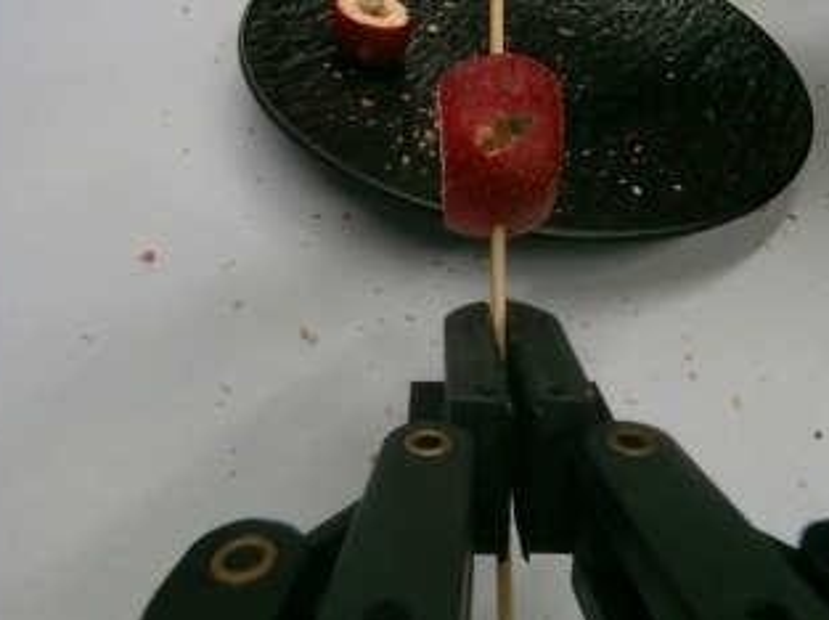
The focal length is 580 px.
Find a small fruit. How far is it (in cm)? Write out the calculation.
Location: (364, 43)
Opposite edges: (332, 33), (409, 33)
Size in pixels = 409 − 332 = 77 px
Real size ≈ 2.7 cm
Depth = focal length × real size / size in pixels = 580 × 2.7 / 77 = 20.3 cm
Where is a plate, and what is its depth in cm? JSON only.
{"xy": [687, 104], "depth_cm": 21.9}
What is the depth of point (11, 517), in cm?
12.0
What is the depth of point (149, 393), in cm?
14.0
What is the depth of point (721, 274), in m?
0.182
